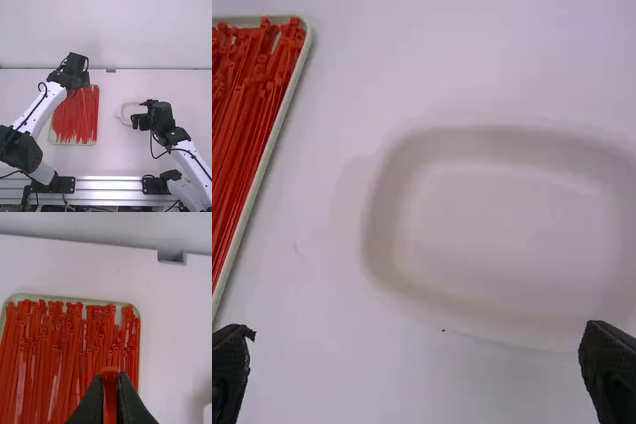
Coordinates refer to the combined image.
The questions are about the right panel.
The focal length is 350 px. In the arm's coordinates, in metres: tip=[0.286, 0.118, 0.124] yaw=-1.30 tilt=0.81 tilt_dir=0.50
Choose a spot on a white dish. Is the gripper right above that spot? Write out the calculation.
White dish: at (511, 229)
Where the gripper would land: (466, 339)
Offset right in the image ≈ 0.034 m
Offset up in the image ≈ 0.077 m
Image right, in the arm's axes = (cos(yaw), sin(yaw)) = (cos(-1.30), sin(-1.30)) = (0.267, -0.964)
Image up, in the arm's axes = (-sin(yaw), cos(yaw)) = (0.964, 0.267)
Move = offset right × image right + offset up × image up = 0.034 × (0.267, -0.964) + 0.077 × (0.964, 0.267) = (0.083, -0.012) m
Target = tip + move = (0.286, 0.118) + (0.083, -0.012) = (0.369, 0.106) m
Distance to move = √(0.083² + (-0.012)²) = 0.084 m
Lined up (within 0.02 m)? 0.084 ≥ 0.02, so no
